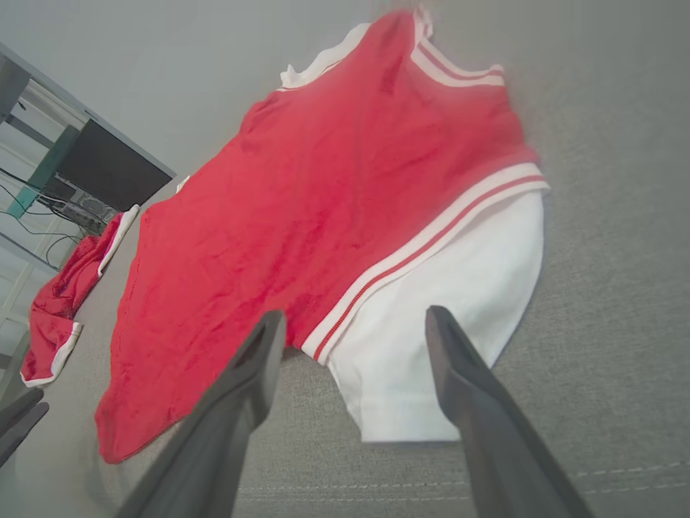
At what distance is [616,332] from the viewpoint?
0.435 feet

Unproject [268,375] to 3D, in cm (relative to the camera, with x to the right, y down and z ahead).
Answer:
(-1.9, 2.9, 8.7)

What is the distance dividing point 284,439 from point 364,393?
7.0cm

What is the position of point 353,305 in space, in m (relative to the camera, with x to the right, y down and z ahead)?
(0.005, 0.027, 0.202)

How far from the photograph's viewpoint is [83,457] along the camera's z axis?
0.343 metres

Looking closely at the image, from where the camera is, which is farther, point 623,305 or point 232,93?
point 232,93

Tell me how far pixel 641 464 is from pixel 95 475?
1.381ft

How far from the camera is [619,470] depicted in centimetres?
11.0

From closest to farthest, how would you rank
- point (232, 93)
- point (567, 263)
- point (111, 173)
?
point (567, 263), point (232, 93), point (111, 173)

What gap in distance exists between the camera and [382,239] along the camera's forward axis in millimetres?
213

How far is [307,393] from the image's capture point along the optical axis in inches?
8.25

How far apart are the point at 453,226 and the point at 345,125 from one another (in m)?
0.155

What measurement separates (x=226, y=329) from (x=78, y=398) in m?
0.267

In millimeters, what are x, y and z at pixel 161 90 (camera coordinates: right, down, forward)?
(-414, -379, 829)

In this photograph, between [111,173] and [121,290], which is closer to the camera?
[121,290]

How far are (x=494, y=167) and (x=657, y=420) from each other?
0.432 ft

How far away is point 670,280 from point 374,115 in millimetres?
214

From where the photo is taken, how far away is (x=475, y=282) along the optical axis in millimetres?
164

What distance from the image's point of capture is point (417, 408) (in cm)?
16.0

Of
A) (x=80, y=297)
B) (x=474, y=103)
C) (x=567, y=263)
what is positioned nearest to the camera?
(x=567, y=263)

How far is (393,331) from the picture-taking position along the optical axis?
0.571 feet

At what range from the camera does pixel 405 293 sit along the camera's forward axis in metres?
0.181

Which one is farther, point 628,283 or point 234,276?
point 234,276
